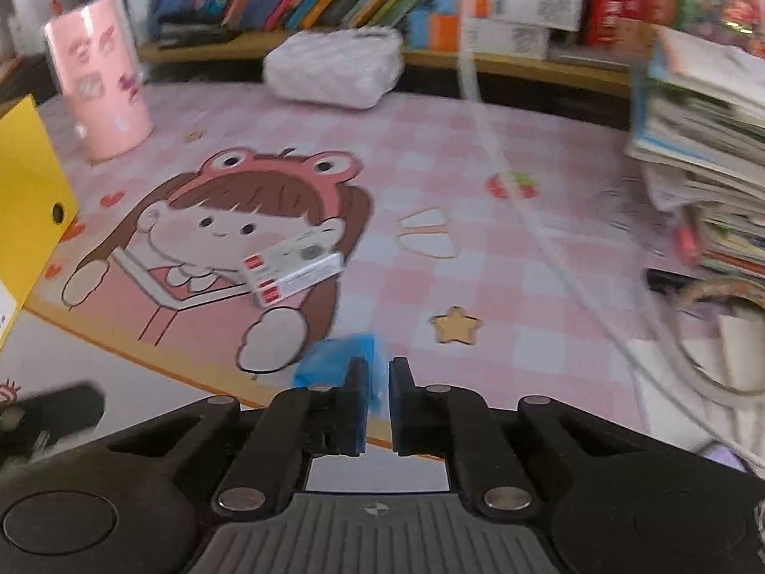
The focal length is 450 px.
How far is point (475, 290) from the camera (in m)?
0.25
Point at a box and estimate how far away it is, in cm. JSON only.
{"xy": [291, 266], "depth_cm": 24.9}
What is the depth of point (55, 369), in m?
0.22
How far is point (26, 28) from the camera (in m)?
0.66
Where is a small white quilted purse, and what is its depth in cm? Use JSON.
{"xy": [341, 67], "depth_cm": 38.4}
